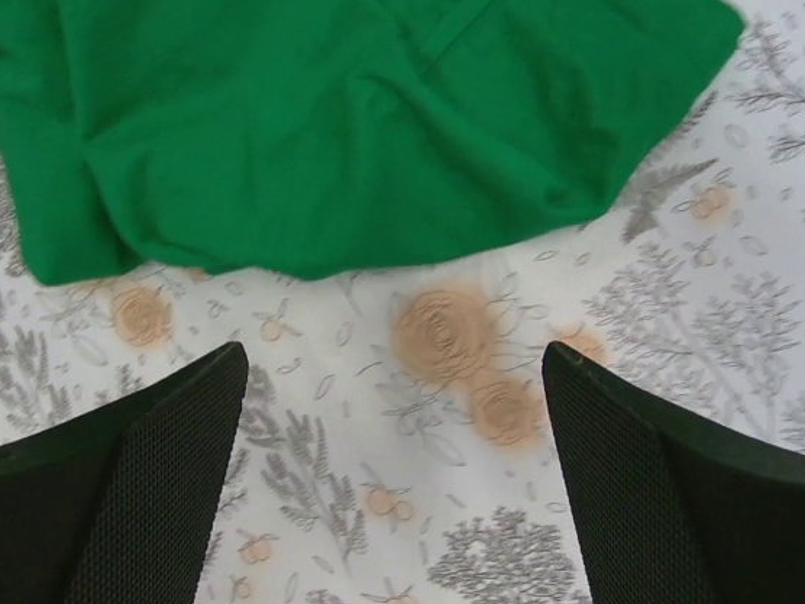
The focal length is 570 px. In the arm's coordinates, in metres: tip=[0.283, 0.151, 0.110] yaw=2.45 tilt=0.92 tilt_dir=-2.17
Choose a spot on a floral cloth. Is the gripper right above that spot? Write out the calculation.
Floral cloth: pixel (395, 493)
Where the gripper would land: (424, 335)
Offset right in the image ≈ -0.013 m
Offset up in the image ≈ -0.069 m
Image right, in the arm's axes = (cos(yaw), sin(yaw)) = (cos(2.45), sin(2.45)) = (-0.770, 0.638)
Image up, in the arm's axes = (-sin(yaw), cos(yaw)) = (-0.638, -0.770)
Move = offset right · image right + offset up · image up = -0.013 · (-0.770, 0.638) + (-0.069) · (-0.638, -0.770) = (0.054, 0.045) m
Goal = tip + move = (0.283, 0.151) + (0.054, 0.045) = (0.337, 0.196) m
Length of the move = √(0.054² + 0.045²) = 0.070 m
Lined up (within 0.02 m)? 0.070 ≥ 0.02, so no
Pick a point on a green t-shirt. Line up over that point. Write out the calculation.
Green t-shirt: pixel (306, 102)
Where the gripper would land: (424, 335)
Offset right in the image ≈ -0.045 m
Offset up in the image ≈ 0.094 m
Image right, in the arm's axes = (cos(yaw), sin(yaw)) = (cos(2.45), sin(2.45)) = (-0.770, 0.638)
Image up, in the arm's axes = (-sin(yaw), cos(yaw)) = (-0.638, -0.770)
Move = offset right · image right + offset up · image up = -0.045 · (-0.770, 0.638) + 0.094 · (-0.638, -0.770) = (-0.025, -0.101) m
Goal = tip + move = (0.283, 0.151) + (-0.025, -0.101) = (0.258, 0.050) m
Length of the move = √((-0.025)² + (-0.101)²) = 0.104 m
Lined up before moving (within 0.02 m)? 0.104 ≥ 0.02, so no
